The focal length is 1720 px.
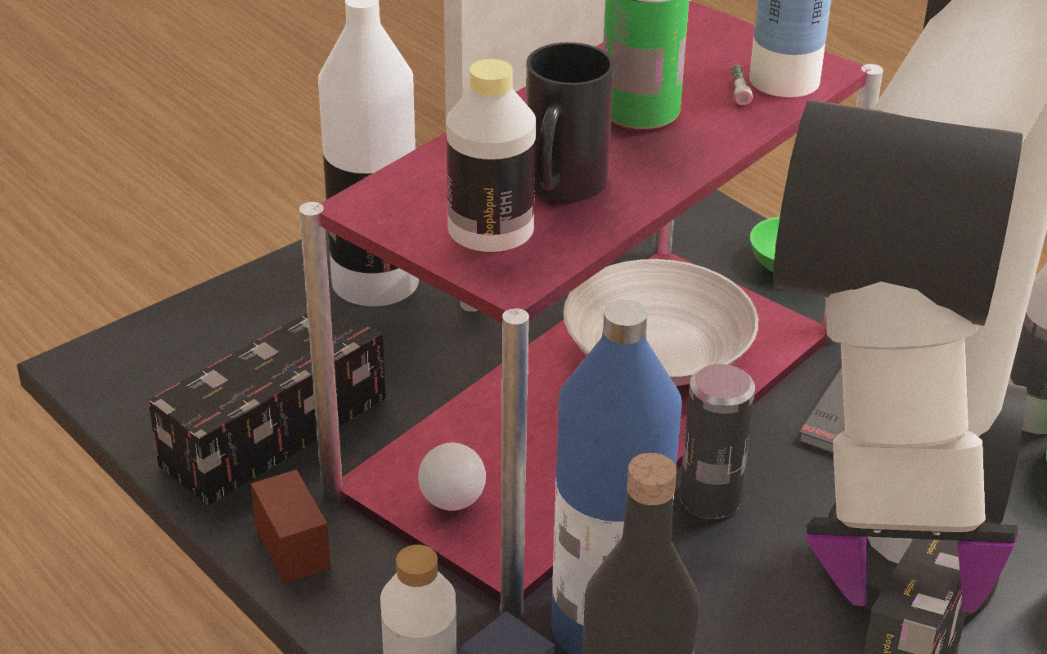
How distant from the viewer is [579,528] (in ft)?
4.119

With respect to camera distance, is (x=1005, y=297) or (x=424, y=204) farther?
(x=424, y=204)

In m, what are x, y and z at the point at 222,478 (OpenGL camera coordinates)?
(-0.257, -0.130, -1.466)

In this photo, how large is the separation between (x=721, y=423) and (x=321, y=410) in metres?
0.328

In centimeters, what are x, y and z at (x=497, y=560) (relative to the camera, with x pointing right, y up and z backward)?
(-2.1, -19.1, -140.5)

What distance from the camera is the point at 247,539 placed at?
1.438 metres

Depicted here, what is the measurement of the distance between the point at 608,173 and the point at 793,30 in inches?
8.41

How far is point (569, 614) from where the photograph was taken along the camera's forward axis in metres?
1.316

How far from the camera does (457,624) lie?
4.480ft

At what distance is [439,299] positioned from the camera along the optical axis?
1709mm

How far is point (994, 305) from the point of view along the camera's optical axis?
118.3 centimetres

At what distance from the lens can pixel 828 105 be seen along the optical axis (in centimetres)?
96.1

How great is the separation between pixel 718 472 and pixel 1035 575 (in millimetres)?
274

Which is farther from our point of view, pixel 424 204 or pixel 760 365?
pixel 760 365

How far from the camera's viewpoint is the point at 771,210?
3.072 meters

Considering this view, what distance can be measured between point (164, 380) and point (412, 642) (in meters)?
0.468
